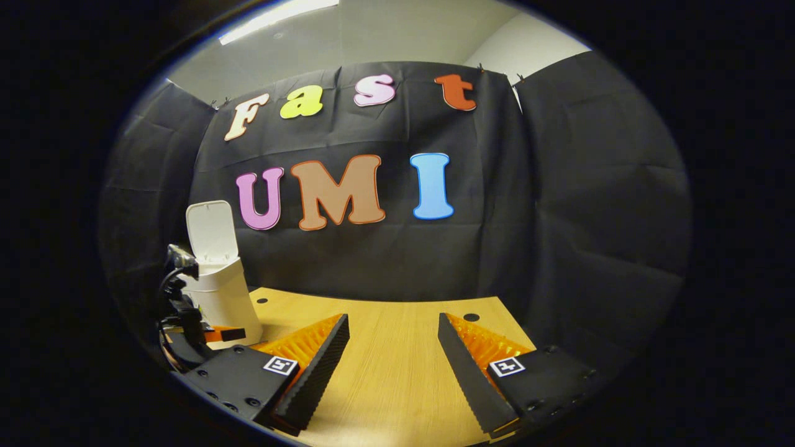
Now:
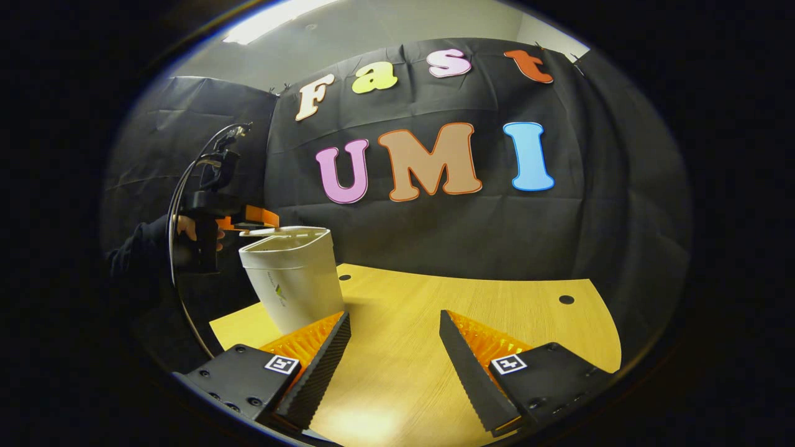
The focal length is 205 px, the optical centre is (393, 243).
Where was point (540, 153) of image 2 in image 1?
[443, 183]
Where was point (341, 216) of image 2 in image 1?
[257, 242]
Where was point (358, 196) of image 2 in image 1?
[271, 223]
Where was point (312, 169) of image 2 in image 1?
[232, 192]
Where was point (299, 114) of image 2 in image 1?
[228, 134]
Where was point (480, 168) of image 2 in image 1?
[384, 198]
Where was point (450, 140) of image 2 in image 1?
[357, 172]
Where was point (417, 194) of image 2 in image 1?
[324, 224]
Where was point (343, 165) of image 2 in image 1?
[260, 192]
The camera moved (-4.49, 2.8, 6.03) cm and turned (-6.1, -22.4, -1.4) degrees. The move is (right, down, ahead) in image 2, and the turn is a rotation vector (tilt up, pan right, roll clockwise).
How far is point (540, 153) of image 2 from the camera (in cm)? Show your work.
In image 1: (443, 183)
Lens distortion: too large to triangulate
Depth ≈ 48.0 cm
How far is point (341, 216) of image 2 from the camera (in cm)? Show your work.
In image 1: (257, 242)
Lens distortion: too large to triangulate
Depth ≈ 87.7 cm
